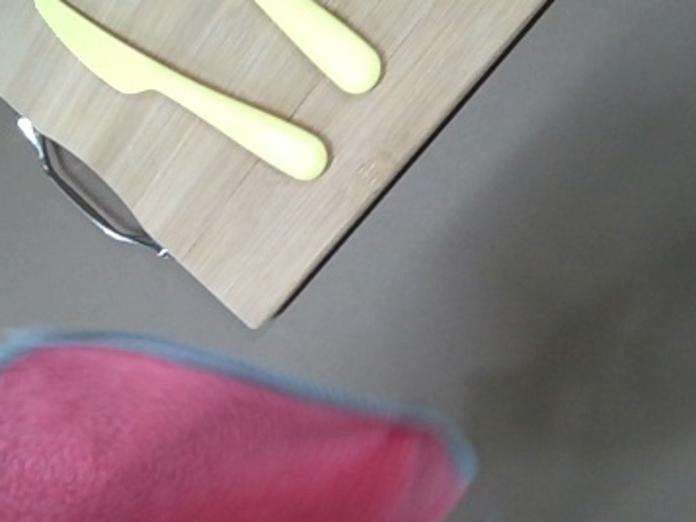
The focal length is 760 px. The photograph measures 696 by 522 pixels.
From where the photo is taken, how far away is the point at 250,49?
35.8 centimetres

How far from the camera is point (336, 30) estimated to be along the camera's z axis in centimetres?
34.1

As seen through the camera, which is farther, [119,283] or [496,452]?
[119,283]

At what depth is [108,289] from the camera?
0.417m

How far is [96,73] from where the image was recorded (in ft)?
1.239

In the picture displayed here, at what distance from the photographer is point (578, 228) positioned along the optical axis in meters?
0.350

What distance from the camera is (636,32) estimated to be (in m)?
0.329

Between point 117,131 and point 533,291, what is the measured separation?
0.222 meters

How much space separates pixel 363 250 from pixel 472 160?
0.068 metres

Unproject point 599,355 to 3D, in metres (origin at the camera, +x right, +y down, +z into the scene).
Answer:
(0.118, 0.045, 0.359)

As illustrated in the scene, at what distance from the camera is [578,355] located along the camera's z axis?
1.185ft

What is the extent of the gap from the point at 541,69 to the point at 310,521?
0.238 meters

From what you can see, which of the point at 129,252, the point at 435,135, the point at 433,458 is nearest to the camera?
the point at 433,458

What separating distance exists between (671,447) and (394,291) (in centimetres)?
15.0

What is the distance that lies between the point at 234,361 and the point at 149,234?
0.082 metres

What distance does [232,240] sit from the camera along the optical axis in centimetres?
38.1

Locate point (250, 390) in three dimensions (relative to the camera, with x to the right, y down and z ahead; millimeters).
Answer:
(-26, 34, 196)

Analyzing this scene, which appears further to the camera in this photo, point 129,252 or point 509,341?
point 129,252

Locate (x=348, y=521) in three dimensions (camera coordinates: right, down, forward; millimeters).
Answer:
(0, 65, 185)

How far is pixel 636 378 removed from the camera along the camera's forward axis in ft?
1.171

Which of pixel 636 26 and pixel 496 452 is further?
pixel 496 452

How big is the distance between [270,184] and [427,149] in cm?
7.7

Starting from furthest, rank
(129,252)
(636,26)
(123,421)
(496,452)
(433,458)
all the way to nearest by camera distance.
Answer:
(129,252) → (496,452) → (636,26) → (433,458) → (123,421)
